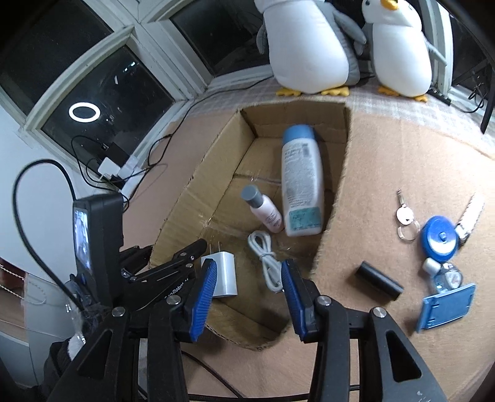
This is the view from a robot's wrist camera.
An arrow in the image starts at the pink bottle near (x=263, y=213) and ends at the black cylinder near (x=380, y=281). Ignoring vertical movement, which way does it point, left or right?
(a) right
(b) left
a
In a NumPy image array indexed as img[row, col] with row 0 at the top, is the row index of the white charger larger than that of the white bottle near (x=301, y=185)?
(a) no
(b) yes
b
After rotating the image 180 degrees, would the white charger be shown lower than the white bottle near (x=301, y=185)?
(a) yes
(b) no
b
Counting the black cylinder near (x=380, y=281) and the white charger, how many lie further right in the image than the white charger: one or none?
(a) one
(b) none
a
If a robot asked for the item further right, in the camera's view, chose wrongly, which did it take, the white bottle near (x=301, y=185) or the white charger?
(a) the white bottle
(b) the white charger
b
